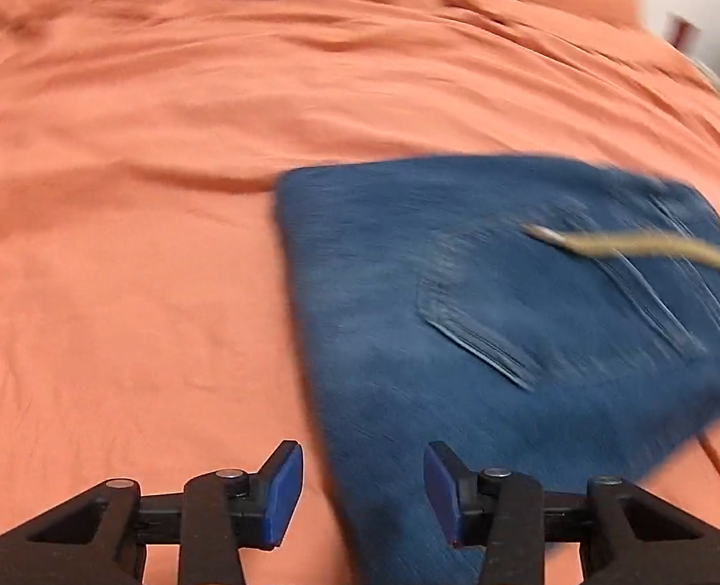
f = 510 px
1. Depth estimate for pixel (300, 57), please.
roughly 50.9 cm
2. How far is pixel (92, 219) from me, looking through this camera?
roughly 28.1 cm
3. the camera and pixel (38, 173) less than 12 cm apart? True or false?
false
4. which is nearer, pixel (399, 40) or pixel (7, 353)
pixel (7, 353)
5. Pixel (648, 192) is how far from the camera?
roughly 32.0 cm
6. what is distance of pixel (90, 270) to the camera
roughly 25.8 cm
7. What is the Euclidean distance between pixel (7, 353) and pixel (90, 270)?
roughly 6.8 cm
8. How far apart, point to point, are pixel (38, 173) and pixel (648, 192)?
roughly 43.1 cm
